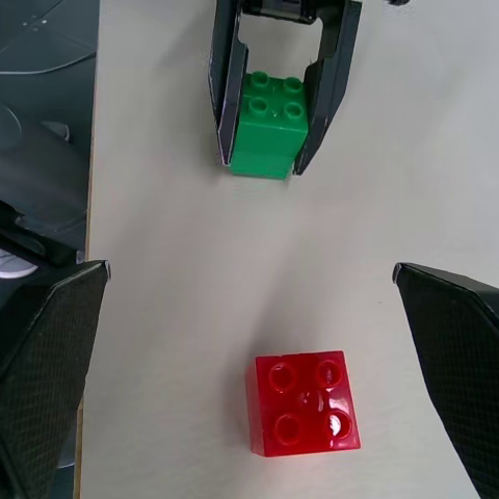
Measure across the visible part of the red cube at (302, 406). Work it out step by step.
Real span ≈ 3.0 cm
Edge pixels: (299, 354), (306, 454)
Span in pixels = sqrt((306 - 299)^2 + (454 - 354)^2) = 100 px
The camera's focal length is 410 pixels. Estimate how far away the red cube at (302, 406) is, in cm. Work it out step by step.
Distance = focal length * real span / span in pixels = 410 * 3.0 / 100 = 12.3 cm
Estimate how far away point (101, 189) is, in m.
0.194
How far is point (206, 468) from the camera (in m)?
0.146
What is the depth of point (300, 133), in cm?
17.0
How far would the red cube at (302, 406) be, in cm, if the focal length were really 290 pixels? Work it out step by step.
Distance = focal length * real span / span in pixels = 290 * 3.0 / 100 = 8.7 cm
